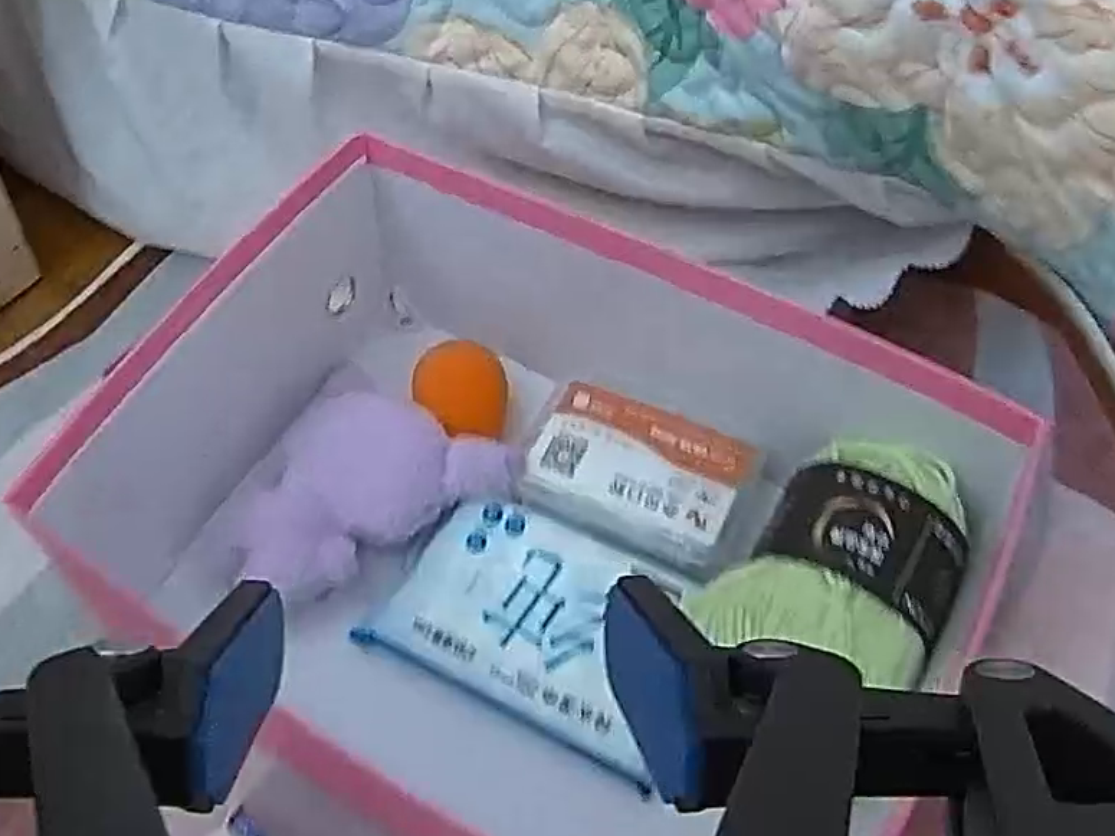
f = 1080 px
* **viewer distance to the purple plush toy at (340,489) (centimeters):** 40.2
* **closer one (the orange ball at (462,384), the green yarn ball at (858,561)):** green yarn ball
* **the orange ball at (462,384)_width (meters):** 0.040
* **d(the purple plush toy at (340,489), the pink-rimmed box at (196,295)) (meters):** 0.091
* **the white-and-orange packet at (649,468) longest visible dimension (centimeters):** 8.3
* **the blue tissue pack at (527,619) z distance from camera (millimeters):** 384
